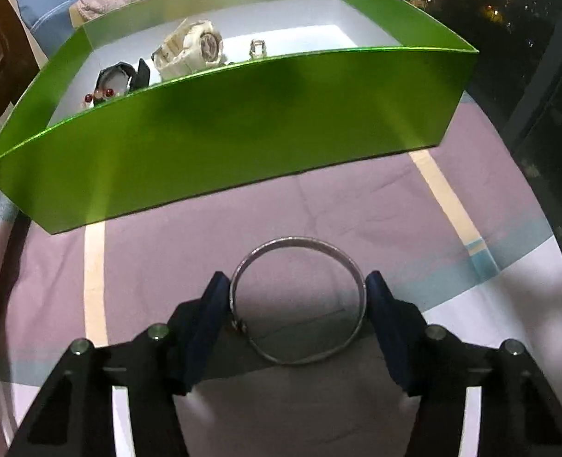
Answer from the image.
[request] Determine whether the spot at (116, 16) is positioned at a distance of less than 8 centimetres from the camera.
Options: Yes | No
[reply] No
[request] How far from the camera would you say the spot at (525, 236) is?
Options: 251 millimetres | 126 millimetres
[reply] 126 millimetres
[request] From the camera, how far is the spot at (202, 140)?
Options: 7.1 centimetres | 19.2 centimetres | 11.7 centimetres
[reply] 11.7 centimetres
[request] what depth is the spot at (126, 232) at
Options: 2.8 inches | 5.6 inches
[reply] 5.6 inches
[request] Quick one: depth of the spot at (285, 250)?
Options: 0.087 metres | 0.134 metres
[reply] 0.134 metres
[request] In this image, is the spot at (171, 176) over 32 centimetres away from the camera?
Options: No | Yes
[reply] No
